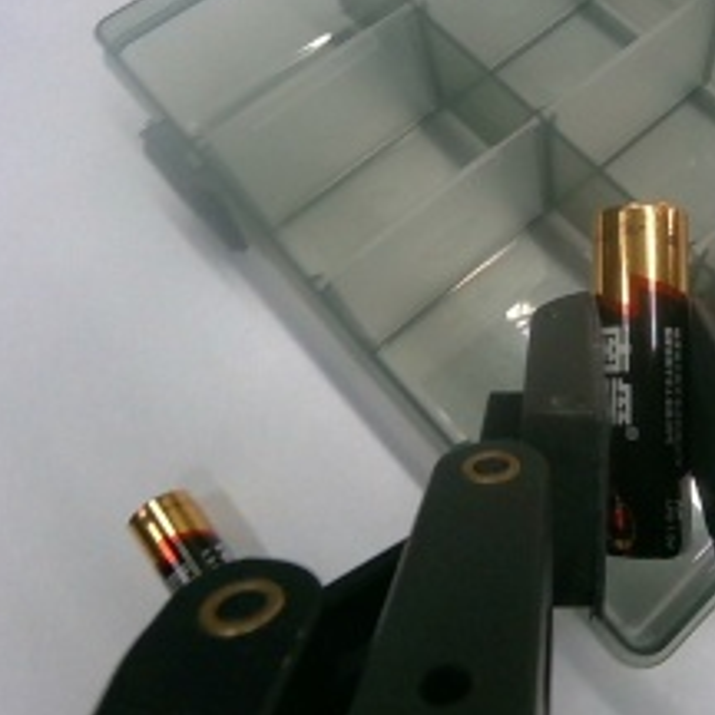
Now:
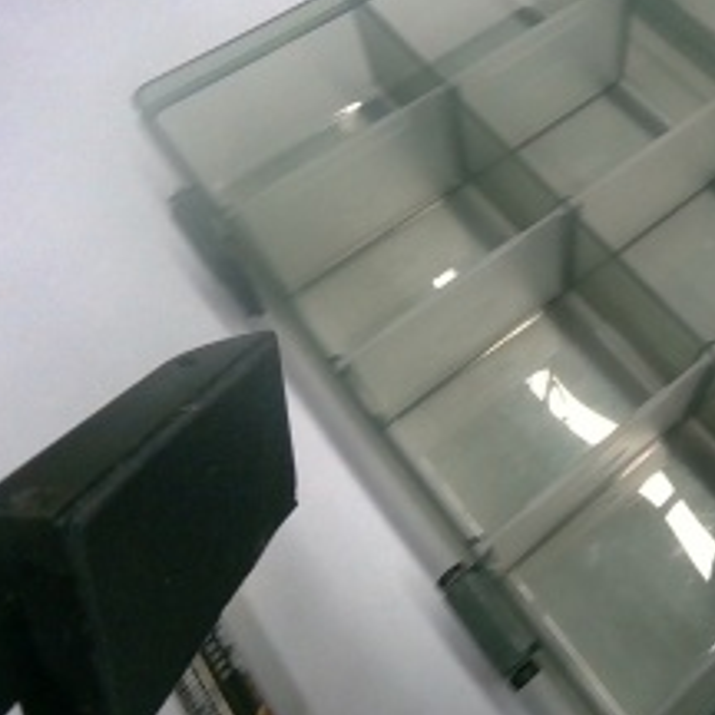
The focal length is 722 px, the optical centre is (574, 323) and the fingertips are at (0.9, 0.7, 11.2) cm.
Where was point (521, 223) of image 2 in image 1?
[497, 141]
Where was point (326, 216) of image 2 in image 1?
[301, 145]
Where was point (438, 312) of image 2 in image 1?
[418, 228]
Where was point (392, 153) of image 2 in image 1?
[363, 77]
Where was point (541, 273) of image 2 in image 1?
[521, 190]
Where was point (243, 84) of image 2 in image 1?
[207, 14]
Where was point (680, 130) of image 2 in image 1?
[651, 36]
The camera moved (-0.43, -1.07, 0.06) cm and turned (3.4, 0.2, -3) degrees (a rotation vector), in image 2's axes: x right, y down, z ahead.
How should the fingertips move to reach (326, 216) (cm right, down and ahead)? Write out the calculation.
In image 1: (301, 145)
Lens distortion: small
Corrected for the turn = (301, 145) rotated by (-3.4, -0.2, 3) degrees = (310, 176)
Parallax in y = 176 - 216 = -40 px
Pixels from centre = 176 - 323 = -147 px
Depth = (focal length × move down - pixels from centre × move ahead) / parallax = (722 × (-1.07) - (-147) × 0.06) / (-40) = (-772.54 - (-8.82)) / (-40) = -763.72 / (-40) = 19.1 cm
Right of the camera = (x - centre x) × depth / focal length = (326 - 574) × 19.1 / 722 = -6.6 cm
Down from the camera = (y - centre y) × depth / focal length = (216 - 323) × 19.1 / 722 = -2.8 cm
From the fingertips = (right, down, depth) - fingertips = (-6.6, -2.8, 19.1) - (0.9, 0.7, 11.2) = (-7.5, -3.5, 7.9) cm
If I closed now, would that point be between the fingertips? no
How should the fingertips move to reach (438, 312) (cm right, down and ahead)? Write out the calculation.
In image 1: (418, 228)
Lens distortion: small
Corrected for the turn = (418, 228) rotated by (-3.4, -0.2, 3) degrees = (420, 263)
Parallax in y = 263 - 312 = -49 px
Pixels from centre = 263 - 323 = -60 px
Depth = (focal length × move down - pixels from centre × move ahead) / parallax = (722 × (-1.07) - (-60) × 0.06) / (-49) = (-772.54 - (-3.6)) / (-49) = -768.94 / (-49) = 15.7 cm
Right of the camera = (x - centre x) × depth / focal length = (438 - 574) × 15.7 / 722 = -3.0 cm
Down from the camera = (y - centre y) × depth / focal length = (312 - 323) × 15.7 / 722 = -0.2 cm
From the fingertips = (right, down, depth) - fingertips = (-3.0, -0.2, 15.7) - (0.9, 0.7, 11.2) = (-3.9, -0.9, 4.5) cm
If I closed now, would that point be between the fingertips? no
